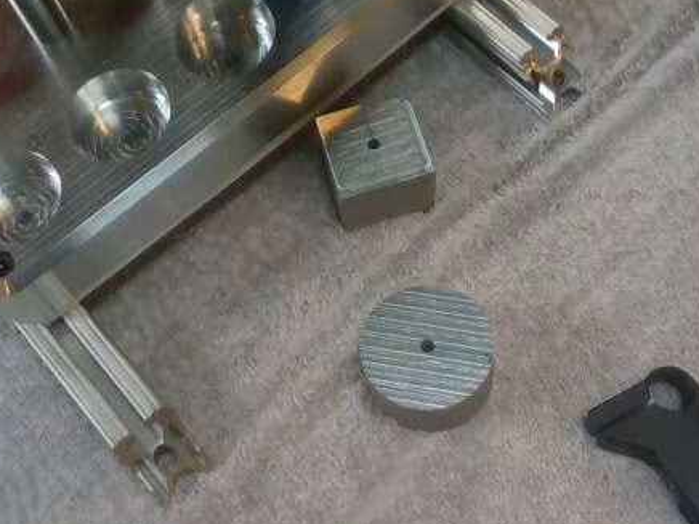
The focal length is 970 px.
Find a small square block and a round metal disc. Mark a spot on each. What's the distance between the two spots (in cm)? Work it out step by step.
Small square block: at (377, 154), depth: about 38.8 cm
Round metal disc: at (427, 338), depth: about 35.7 cm
Offset in the image plane: about 7.4 cm
Depth offset = 38.8 - 35.7 = 3.1 cm
Straight-line distance = sqrt(offset in the image plane^2 + depth offset^2) = sqrt(7.4^2 + 3.1^2) = 8.0 cm
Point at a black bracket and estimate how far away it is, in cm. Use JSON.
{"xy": [662, 422], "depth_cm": 35.2}
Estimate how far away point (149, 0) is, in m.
0.396
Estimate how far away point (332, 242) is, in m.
0.409
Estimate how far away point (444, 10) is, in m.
0.423
